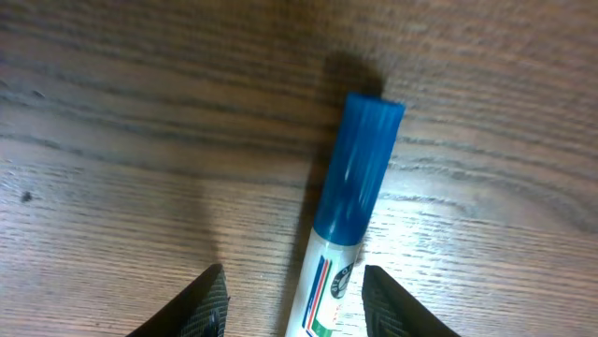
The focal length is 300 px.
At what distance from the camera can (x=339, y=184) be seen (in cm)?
7.7

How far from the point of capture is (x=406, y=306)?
0.218ft

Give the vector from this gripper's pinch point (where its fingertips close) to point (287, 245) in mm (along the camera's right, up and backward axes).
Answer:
(-3, 9, -4)

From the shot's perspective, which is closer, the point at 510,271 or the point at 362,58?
the point at 362,58

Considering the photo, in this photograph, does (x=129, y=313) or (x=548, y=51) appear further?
(x=129, y=313)

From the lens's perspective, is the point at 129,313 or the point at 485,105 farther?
the point at 129,313

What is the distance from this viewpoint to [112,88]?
78 millimetres

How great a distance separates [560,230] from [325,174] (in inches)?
3.32

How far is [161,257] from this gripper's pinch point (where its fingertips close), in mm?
45

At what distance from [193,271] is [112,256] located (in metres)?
0.026

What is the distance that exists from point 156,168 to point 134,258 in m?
0.034

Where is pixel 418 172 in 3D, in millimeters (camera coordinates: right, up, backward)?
(37, -2, -91)

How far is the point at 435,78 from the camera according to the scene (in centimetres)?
8.1

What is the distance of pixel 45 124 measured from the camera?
8.1 cm

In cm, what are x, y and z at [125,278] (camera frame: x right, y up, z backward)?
(-5.8, -3.7, -10.2)

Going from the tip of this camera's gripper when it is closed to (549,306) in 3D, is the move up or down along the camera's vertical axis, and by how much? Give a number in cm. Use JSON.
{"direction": "down", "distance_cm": 1.9}

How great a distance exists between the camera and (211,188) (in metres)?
0.090

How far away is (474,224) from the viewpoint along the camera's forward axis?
3.92 inches

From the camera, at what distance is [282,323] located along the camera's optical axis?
4.45 inches

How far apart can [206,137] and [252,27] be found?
3.1 cm

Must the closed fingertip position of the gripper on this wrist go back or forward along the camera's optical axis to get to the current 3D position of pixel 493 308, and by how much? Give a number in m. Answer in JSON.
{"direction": "forward", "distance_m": 0.021}

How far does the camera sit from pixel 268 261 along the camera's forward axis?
102 mm

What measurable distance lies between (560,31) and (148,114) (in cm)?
11.0

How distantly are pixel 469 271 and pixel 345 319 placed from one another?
48 millimetres

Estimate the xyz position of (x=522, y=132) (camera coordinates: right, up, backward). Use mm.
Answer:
(66, 10, -88)
